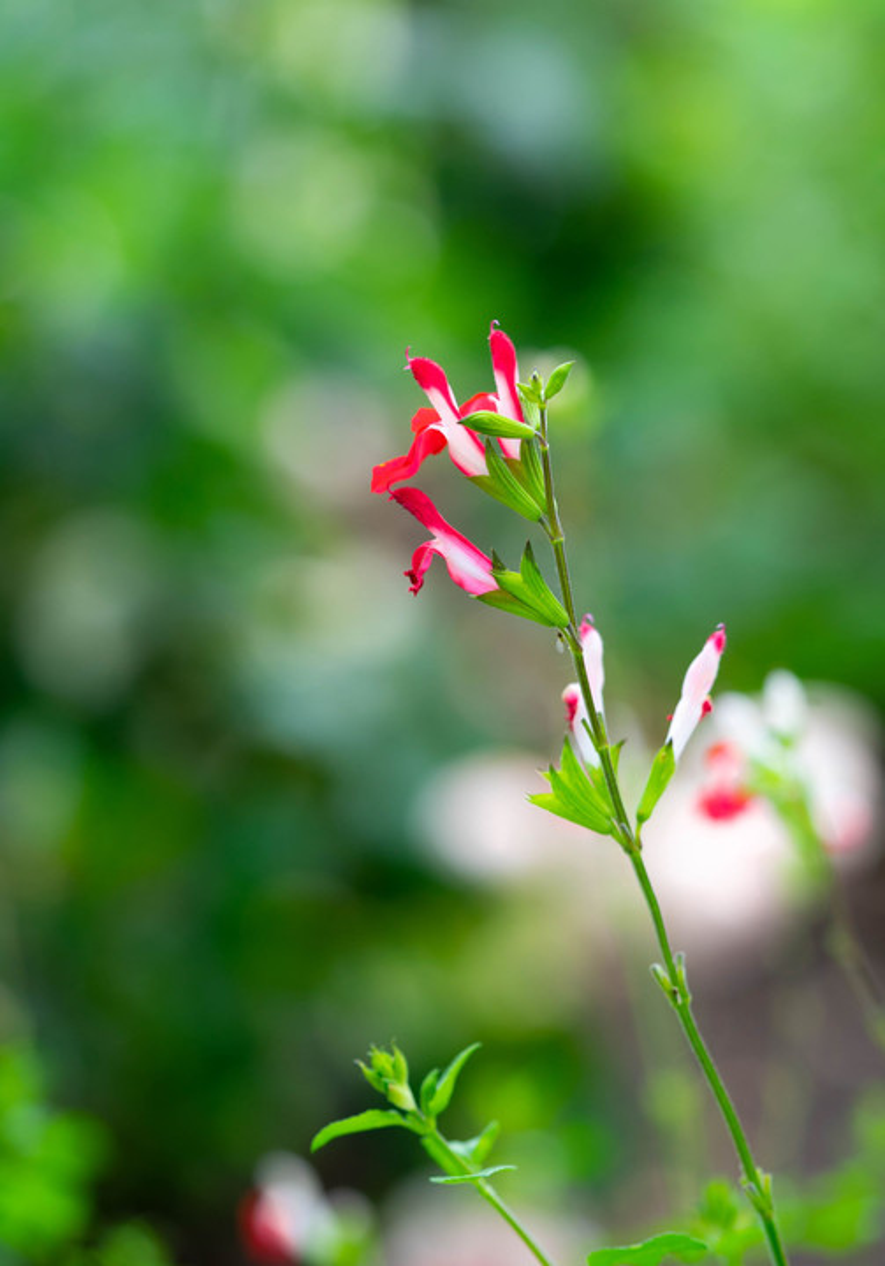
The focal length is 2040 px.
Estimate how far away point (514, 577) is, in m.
0.266
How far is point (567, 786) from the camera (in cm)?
26.0
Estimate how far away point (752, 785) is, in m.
0.362
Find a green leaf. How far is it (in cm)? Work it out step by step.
Position in the image: (651, 1252)
Endpoints: (588, 1259), (706, 1245)
Size in pixels = √((706 - 588)² + (1259 - 1245)²) = 119 px
True size ≈ 1.5 cm
Distance = focal length × true size / size in pixels = 2040 × 1.5 / 119 = 25.7 cm
